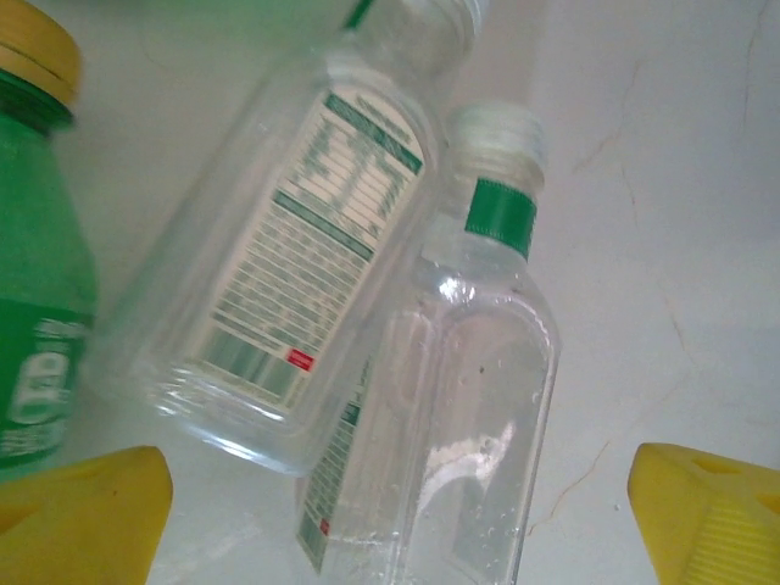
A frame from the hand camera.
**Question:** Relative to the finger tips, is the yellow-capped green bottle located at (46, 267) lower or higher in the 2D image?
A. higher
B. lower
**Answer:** A

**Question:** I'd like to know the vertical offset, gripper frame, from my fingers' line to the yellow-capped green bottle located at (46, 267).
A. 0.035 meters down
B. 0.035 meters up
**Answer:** B

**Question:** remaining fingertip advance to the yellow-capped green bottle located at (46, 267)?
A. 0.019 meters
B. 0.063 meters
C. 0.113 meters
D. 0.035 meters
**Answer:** A

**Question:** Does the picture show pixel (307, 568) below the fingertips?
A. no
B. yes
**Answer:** B

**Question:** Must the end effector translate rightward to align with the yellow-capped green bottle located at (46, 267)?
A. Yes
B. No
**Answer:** B

